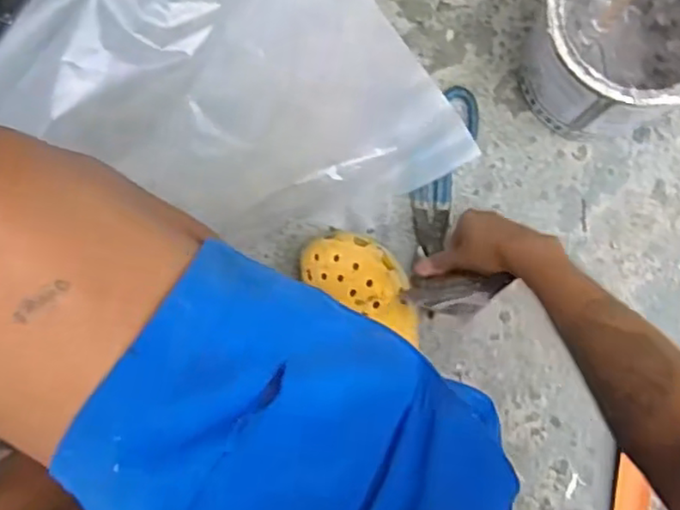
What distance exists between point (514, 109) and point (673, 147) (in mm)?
180

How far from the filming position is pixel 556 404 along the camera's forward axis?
0.70m

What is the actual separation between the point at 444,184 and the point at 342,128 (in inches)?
5.77

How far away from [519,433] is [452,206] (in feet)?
0.86

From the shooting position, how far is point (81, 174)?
13.53 inches

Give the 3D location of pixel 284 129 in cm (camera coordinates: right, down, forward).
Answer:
(-4.9, -12.0, 59.4)

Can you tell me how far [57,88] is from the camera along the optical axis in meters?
0.49

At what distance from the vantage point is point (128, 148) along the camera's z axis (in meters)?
0.54

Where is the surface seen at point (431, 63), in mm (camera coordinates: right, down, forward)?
(106, -221, 702)

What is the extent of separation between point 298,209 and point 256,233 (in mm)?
55

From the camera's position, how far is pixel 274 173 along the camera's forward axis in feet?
2.06

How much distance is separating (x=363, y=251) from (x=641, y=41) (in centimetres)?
37.5

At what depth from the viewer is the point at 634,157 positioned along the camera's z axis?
26.48 inches

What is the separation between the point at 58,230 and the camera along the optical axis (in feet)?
1.03

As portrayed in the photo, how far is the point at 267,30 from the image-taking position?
0.53m

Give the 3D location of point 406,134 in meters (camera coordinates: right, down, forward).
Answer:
(0.072, -0.130, 0.663)

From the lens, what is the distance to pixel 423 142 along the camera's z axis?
68.1 centimetres
